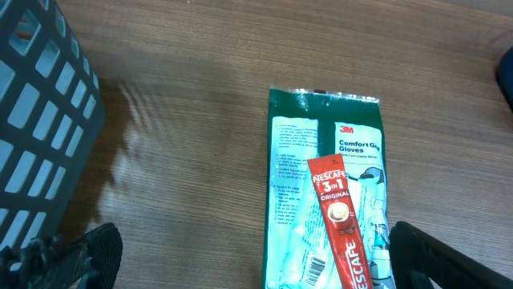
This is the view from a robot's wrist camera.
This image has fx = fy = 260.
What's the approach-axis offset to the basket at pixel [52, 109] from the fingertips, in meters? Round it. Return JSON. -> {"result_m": 0.10}
